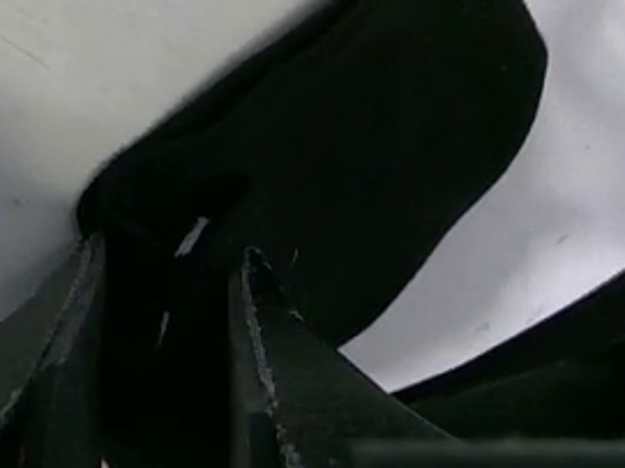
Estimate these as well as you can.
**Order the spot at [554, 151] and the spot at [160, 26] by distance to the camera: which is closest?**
The spot at [160, 26]

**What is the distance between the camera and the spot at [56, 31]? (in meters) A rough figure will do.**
Approx. 0.13 m

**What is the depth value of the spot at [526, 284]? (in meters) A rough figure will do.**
Approx. 0.28 m

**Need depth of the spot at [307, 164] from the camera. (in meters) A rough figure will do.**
Approx. 0.17 m

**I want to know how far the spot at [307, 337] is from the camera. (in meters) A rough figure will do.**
Approx. 0.10 m

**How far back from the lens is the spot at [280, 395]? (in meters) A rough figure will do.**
Approx. 0.09 m

